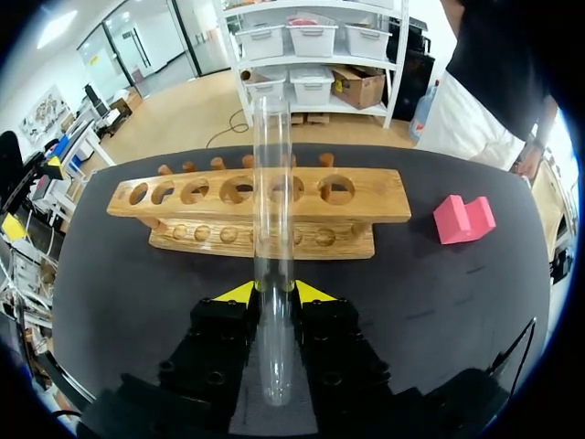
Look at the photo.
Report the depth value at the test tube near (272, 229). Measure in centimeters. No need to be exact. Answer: roughly 10 cm
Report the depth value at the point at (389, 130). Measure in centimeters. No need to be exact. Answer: roughly 132 cm
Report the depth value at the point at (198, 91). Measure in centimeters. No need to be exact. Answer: roughly 215 cm
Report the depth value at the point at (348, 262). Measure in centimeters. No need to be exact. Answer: roughly 17 cm
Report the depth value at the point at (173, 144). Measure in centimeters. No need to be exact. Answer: roughly 159 cm
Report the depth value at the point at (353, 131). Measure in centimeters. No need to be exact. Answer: roughly 134 cm
